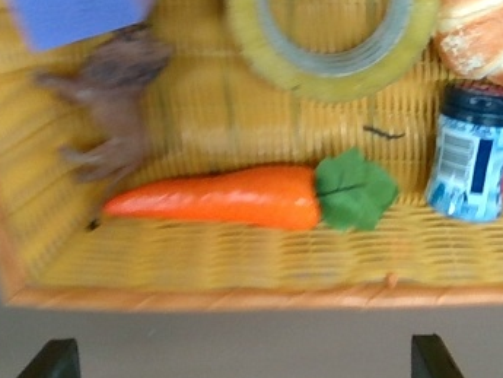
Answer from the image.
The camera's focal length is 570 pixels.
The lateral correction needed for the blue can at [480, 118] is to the right.
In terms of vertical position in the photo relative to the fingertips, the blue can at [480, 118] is further up.
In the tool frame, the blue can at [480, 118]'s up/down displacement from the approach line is 5 cm up.
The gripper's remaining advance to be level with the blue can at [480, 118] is 17 cm.
